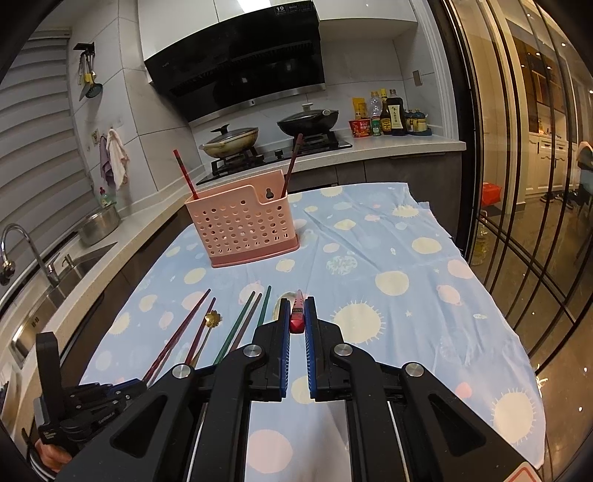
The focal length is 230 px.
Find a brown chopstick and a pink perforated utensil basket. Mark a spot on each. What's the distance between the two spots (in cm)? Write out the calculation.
Brown chopstick: at (250, 315), depth ≈ 31.3 cm
Pink perforated utensil basket: at (241, 220), depth ≈ 39.4 cm
Difference across the image ≈ 14.8 cm
Depth difference = 39.4 − 31.3 = 8.1 cm
Straight-line distance = √(difference across the image² + depth difference²) = √(14.8² + 8.1²) = 16.9 cm
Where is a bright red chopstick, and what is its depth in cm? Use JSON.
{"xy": [198, 335], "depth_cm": 29.7}
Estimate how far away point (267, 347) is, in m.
0.084
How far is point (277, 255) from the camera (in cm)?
43.3
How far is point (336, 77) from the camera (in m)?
1.111
